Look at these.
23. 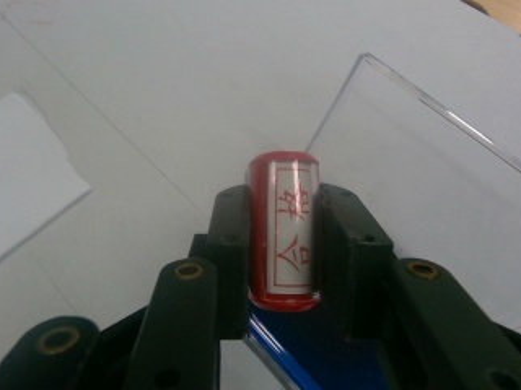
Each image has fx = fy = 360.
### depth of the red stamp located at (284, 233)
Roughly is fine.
10 centimetres

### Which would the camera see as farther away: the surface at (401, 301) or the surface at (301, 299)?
the surface at (301, 299)

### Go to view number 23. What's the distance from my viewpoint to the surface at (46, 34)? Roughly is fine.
28 centimetres

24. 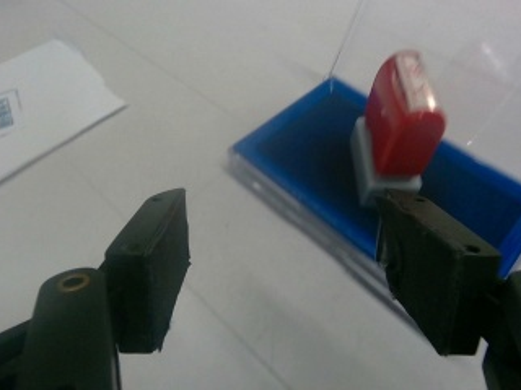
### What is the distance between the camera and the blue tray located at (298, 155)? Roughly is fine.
19 centimetres

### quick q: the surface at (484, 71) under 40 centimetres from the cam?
yes

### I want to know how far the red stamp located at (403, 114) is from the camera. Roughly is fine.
13 centimetres

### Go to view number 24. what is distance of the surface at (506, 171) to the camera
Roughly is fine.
20 centimetres

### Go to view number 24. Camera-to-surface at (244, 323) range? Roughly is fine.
15 centimetres

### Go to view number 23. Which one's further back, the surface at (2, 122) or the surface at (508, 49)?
the surface at (508, 49)

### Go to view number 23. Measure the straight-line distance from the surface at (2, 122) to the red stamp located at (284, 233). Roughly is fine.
25 centimetres

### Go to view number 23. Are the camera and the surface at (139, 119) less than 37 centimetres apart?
yes

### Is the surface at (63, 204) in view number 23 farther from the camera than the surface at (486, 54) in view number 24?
no

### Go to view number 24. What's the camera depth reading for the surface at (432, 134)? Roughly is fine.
14 centimetres

